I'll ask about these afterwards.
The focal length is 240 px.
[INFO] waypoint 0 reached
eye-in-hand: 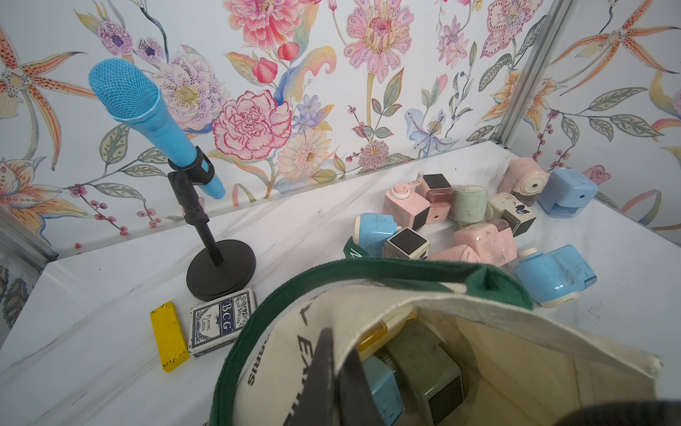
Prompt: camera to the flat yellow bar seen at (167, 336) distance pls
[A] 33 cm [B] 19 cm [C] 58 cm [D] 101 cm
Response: [A] 33 cm

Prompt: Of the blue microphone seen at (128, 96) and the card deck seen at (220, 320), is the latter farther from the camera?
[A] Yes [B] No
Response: [A] Yes

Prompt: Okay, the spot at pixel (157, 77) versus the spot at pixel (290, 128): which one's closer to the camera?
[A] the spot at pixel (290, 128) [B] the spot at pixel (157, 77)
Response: [B] the spot at pixel (157, 77)

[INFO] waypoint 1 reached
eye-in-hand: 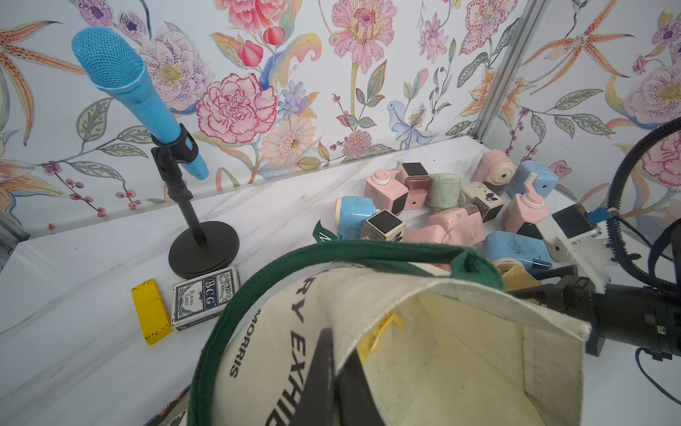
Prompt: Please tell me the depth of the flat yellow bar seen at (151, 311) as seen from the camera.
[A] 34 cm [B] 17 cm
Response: [A] 34 cm

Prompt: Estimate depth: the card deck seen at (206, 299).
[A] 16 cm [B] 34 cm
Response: [B] 34 cm

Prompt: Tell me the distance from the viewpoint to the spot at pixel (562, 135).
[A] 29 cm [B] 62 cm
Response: [B] 62 cm

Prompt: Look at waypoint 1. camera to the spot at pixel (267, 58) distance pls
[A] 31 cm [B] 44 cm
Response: [B] 44 cm

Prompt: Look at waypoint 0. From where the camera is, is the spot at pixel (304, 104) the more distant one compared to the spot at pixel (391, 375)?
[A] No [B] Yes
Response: [B] Yes

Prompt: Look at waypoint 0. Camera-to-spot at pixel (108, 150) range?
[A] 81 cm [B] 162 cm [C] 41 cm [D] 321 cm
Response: [C] 41 cm

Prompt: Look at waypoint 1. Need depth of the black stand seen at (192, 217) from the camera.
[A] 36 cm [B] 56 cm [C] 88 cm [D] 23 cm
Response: [A] 36 cm

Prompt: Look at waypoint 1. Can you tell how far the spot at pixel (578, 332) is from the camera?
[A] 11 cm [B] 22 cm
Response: [A] 11 cm

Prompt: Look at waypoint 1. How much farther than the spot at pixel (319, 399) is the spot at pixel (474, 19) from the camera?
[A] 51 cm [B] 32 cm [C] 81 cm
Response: [A] 51 cm

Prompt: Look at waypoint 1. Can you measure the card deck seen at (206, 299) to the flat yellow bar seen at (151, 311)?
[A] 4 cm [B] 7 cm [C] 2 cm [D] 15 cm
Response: [B] 7 cm

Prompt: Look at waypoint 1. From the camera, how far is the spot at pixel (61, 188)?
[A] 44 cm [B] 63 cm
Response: [A] 44 cm

